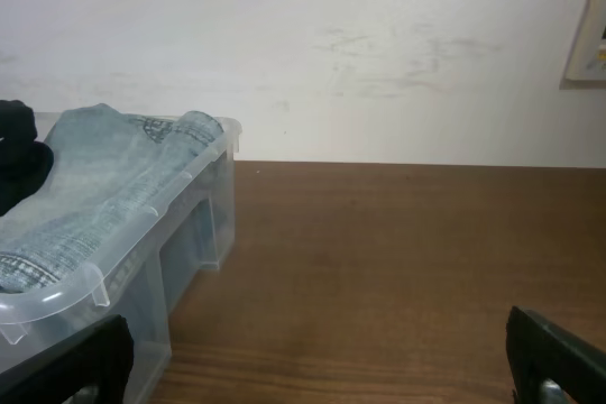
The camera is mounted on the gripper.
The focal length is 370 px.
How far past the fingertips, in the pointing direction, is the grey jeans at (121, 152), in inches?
About 9.9 inches
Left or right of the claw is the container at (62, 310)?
Left
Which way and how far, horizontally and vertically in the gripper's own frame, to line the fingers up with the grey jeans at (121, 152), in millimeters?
171 millimeters to the left, 27 millimeters down
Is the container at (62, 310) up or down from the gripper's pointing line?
Down
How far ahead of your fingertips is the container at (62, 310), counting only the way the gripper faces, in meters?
About 0.055 meters
